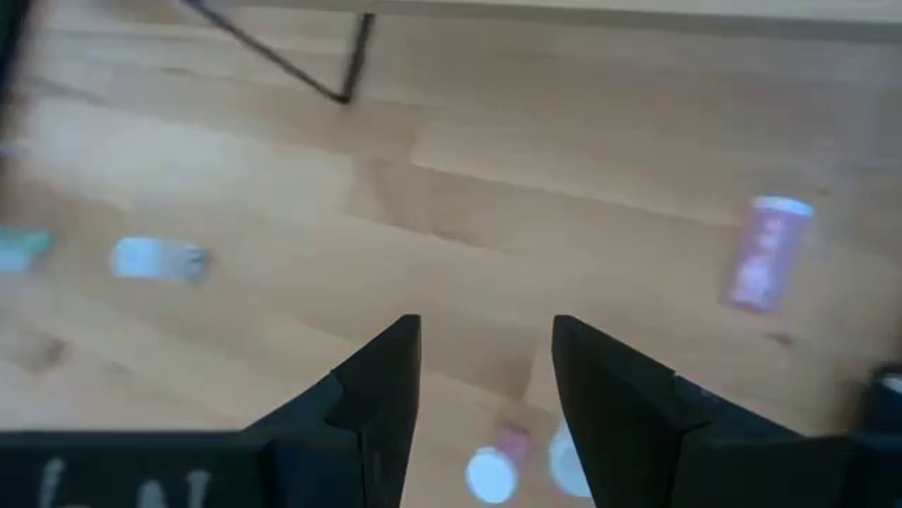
Estimate how far from the lens the pink bottle at (764, 254) is. Use cm. Number only. 25.8
How long is the pink bottle at (764, 254) physically (cm)? Number only. 6.8
